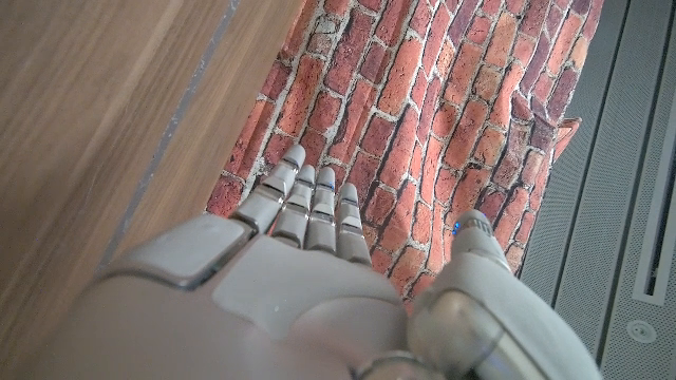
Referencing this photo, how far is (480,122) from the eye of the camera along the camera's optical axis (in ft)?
2.12

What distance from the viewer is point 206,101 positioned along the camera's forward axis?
1.006 feet

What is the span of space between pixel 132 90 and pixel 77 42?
5.2 cm

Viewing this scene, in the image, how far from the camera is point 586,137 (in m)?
1.28

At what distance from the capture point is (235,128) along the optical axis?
461mm

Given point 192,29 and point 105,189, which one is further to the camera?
point 192,29

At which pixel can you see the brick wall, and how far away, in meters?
(424, 116), 0.627 meters

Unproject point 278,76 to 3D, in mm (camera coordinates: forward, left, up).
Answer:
(554, 151, 265)

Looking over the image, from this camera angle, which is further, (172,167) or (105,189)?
(172,167)

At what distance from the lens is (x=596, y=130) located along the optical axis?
4.224 feet

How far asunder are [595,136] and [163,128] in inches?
74.77

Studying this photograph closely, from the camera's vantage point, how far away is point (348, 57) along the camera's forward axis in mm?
555

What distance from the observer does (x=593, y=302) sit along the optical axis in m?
1.20

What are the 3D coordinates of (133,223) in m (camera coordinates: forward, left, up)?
(0.258, 0.230, -0.026)

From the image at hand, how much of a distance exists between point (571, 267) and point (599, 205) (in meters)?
0.35

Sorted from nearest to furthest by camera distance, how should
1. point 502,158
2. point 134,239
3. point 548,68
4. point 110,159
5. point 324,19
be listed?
point 110,159 → point 134,239 → point 324,19 → point 502,158 → point 548,68

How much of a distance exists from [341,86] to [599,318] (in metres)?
1.67

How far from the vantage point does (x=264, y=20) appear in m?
0.39
